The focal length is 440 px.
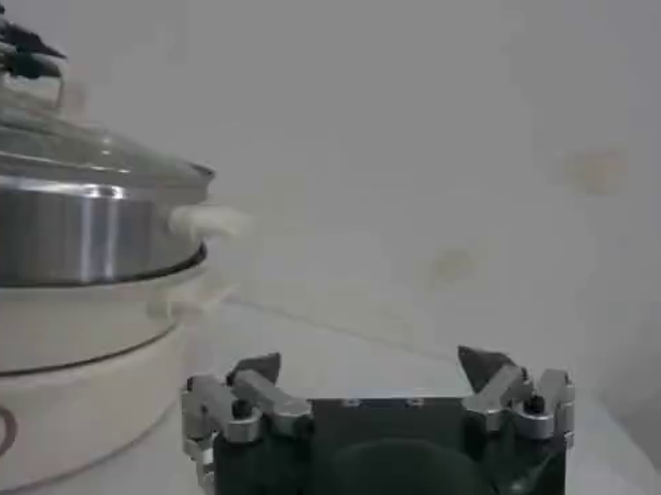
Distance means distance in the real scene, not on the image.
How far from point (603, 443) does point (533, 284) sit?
215 millimetres

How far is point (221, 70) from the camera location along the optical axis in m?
0.656

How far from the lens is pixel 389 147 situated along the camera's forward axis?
62.1cm

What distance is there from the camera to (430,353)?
0.654 meters

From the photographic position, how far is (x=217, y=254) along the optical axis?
69.9cm

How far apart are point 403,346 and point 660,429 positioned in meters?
0.394

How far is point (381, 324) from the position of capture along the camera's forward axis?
665 millimetres

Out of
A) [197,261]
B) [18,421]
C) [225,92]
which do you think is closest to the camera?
[18,421]

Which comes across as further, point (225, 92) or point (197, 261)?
point (225, 92)

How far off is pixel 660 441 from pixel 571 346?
0.652 ft

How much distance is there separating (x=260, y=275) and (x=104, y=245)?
0.415 m

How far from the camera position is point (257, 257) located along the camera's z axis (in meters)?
0.687

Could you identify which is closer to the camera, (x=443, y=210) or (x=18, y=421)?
(x=18, y=421)

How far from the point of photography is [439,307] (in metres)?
0.643

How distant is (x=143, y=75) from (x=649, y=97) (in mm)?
711

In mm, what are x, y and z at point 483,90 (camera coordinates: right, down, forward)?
(207, -210, 582)

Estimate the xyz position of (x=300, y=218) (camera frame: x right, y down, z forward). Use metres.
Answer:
(-0.044, -0.043, 0.663)

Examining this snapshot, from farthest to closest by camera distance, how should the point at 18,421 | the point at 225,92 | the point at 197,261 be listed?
the point at 225,92 > the point at 197,261 > the point at 18,421

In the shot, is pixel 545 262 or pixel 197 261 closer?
pixel 197 261

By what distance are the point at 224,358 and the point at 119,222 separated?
0.939 ft

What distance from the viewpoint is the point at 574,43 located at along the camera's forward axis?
549 mm

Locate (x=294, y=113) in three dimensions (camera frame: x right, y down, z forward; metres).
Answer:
(-0.052, -0.194, 0.643)

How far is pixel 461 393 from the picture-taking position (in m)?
0.547
